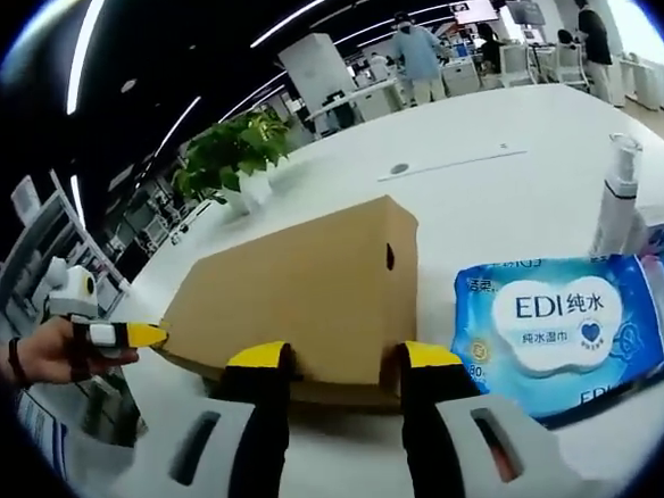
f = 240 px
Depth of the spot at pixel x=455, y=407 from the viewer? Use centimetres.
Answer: 5.6 centimetres
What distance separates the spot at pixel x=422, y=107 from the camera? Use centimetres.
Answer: 73.9 centimetres
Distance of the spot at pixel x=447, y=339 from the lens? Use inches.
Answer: 6.7 inches
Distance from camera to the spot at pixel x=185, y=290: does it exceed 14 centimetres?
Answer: yes
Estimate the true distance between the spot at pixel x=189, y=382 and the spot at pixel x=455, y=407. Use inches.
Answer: 14.4 inches
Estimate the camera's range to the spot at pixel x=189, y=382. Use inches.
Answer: 10.7 inches
